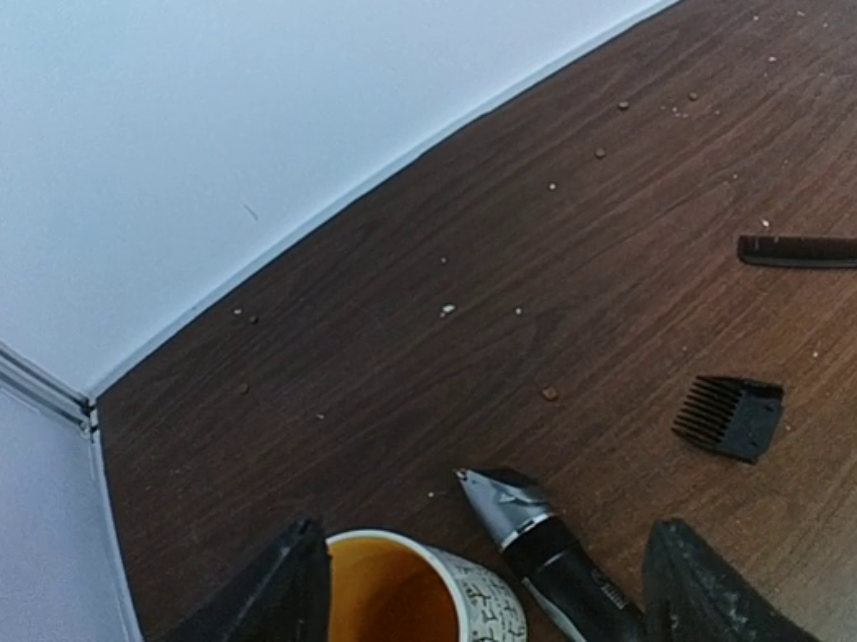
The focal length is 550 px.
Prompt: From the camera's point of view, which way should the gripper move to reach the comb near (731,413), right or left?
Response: right

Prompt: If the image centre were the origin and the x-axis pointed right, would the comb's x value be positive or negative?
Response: positive

